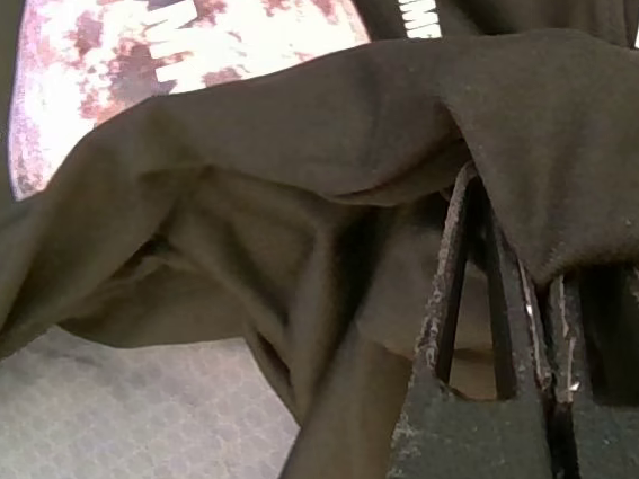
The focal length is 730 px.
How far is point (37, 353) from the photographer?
0.943ft

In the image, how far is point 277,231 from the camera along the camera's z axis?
188mm

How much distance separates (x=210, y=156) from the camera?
0.170 m

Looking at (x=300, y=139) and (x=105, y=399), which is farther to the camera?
(x=105, y=399)

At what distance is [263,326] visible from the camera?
0.661ft

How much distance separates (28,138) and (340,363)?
143 mm

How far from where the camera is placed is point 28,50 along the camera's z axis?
255 millimetres

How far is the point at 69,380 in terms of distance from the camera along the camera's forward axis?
28.3cm

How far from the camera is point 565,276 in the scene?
10.4 centimetres

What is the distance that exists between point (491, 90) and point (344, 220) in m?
0.062

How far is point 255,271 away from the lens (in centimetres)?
19.7

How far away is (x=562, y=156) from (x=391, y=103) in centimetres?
4.1

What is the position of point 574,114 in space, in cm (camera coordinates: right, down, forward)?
(4.3, -2.1, 11.6)

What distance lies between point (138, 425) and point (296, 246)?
4.72 inches

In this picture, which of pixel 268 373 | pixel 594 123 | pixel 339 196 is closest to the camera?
pixel 594 123

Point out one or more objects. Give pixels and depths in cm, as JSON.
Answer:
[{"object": "grey moon", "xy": [175, 9], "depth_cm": 22.1}]

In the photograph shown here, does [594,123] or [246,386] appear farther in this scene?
[246,386]

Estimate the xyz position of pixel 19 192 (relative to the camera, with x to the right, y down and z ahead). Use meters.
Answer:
(-0.098, -0.017, 0.263)
